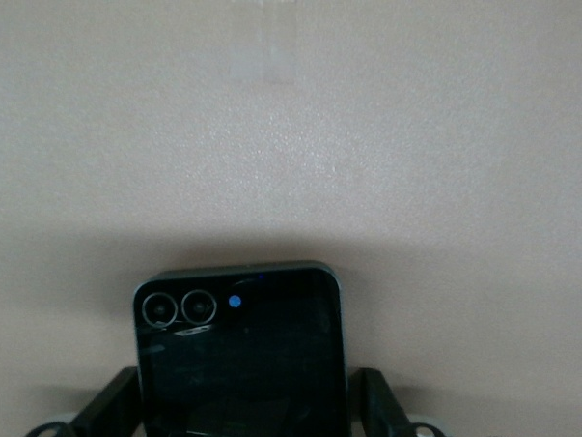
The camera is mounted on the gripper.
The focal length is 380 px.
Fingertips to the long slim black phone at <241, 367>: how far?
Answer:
Around 0.044 meters.
